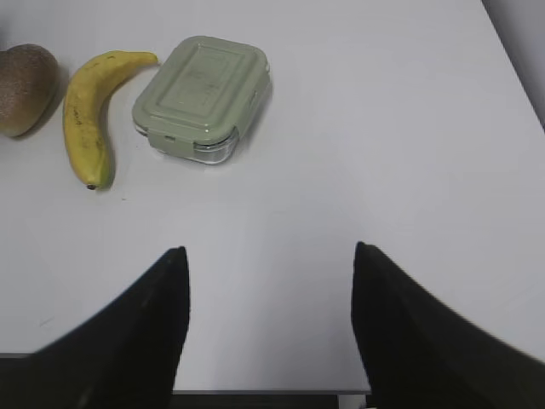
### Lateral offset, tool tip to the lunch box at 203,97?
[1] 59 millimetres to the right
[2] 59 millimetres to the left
2

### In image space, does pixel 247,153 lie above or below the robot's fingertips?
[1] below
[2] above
2

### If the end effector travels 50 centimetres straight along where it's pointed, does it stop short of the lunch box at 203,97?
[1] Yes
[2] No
2

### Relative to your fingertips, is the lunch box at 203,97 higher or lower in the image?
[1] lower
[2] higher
2

